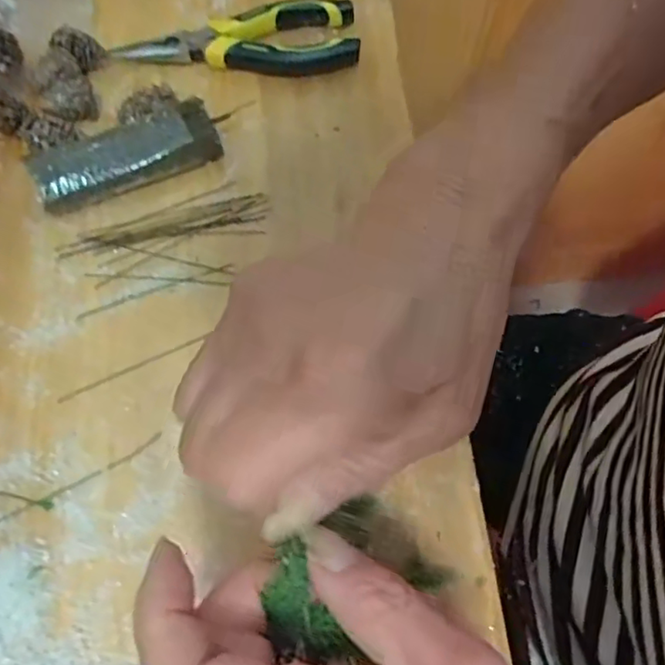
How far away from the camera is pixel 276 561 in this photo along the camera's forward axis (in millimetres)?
182

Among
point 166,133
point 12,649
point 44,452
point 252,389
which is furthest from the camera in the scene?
point 166,133

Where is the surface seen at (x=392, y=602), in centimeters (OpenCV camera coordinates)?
(1.7, 7.6, 16.5)

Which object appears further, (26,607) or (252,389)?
(26,607)

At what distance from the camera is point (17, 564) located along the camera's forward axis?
10.31 inches

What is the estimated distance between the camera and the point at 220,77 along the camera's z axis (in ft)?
1.247

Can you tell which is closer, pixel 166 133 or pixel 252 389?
pixel 252 389

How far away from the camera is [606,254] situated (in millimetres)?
1023

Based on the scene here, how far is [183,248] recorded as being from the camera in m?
0.331

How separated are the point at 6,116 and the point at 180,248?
135mm

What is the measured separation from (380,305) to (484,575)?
0.168 metres

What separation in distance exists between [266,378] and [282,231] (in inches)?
7.61

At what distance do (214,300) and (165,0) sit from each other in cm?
23.2

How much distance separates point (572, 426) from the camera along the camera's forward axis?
1.197 feet

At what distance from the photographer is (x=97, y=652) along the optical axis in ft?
0.819

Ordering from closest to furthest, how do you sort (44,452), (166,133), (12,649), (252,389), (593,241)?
(252,389)
(12,649)
(44,452)
(166,133)
(593,241)

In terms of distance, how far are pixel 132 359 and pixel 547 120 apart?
224mm

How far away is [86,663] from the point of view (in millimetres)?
247

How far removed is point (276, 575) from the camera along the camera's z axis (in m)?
0.179

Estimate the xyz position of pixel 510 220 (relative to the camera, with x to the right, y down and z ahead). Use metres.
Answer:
(0.056, -0.035, 0.184)

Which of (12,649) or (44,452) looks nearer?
(12,649)

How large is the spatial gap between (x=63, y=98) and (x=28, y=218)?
0.249 feet

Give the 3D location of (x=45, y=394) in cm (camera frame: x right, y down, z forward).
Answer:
(-14.5, 3.1, 29.5)
